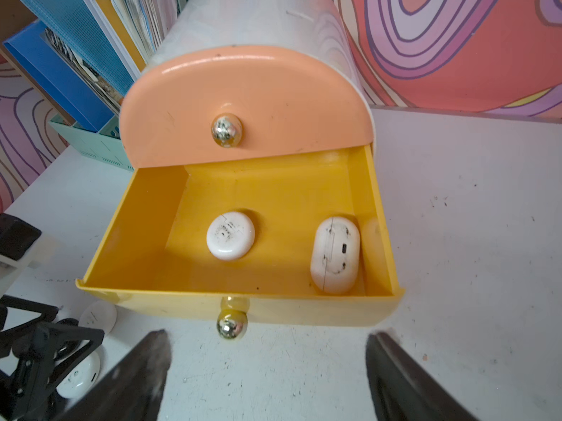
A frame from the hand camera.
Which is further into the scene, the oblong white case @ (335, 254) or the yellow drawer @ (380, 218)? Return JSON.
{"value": "oblong white case"}

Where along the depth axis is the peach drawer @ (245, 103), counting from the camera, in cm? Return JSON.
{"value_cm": 17}

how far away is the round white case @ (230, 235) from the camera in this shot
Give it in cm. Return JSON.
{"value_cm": 24}

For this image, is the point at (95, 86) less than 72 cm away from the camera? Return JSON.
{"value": true}

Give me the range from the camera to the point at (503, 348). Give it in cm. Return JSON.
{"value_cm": 26}

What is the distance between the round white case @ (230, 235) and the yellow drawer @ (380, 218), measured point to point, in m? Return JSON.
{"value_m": 0.14}

